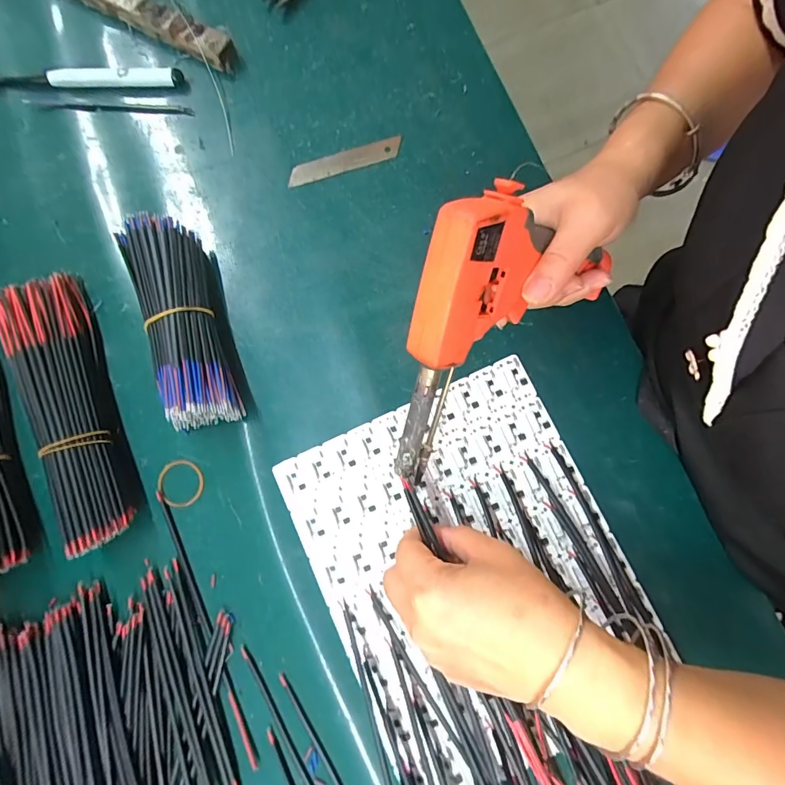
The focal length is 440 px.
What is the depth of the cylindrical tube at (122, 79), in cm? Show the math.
Edge pixels: (45, 77), (184, 77)
Physical size ≈ 11.7 cm
Size in pixels = 184 - 45 = 139 px
Depth = focal length * physical size / size in pixels = 440 * 11.7 / 139 = 37.0 cm
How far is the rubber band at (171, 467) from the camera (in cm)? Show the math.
Edge pixels: (180, 459), (180, 509)
Physical size ≈ 3.7 cm
Size in pixels = 509 - 459 = 50 px
Depth = focal length * physical size / size in pixels = 440 * 3.7 / 50 = 32.6 cm
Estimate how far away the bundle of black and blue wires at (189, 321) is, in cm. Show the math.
Edge pixels: (150, 214), (210, 426)
Physical size ≈ 15.7 cm
Size in pixels = sqrt((210 - 150)^2 + (426 - 214)^2) = 220 px
Depth = focal length * physical size / size in pixels = 440 * 15.7 / 220 = 31.4 cm
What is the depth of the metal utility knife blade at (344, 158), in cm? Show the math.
Edge pixels: (289, 178), (400, 145)
Physical size ≈ 9.5 cm
Size in pixels = sqrt((400 - 289)^2 + (178 - 145)^2) = 116 px
Depth = focal length * physical size / size in pixels = 440 * 9.5 / 116 = 36.0 cm
